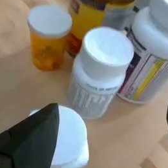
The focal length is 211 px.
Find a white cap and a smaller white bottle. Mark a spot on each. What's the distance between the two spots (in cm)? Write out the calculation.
White cap: pixel (47, 36), depth ≈ 20.7 cm
Smaller white bottle: pixel (99, 70), depth ≈ 17.2 cm
Offset in the image plane ≈ 6.1 cm
Depth offset = 20.7 − 17.2 = 3.5 cm
Total distance = √(offset in the image plane² + depth offset²) = √(6.1² + 3.5²) = 7.0 cm
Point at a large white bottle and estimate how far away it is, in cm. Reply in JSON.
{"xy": [165, 35], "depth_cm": 18.2}
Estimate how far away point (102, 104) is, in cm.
20.7
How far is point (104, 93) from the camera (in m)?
0.19
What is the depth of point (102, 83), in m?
0.18
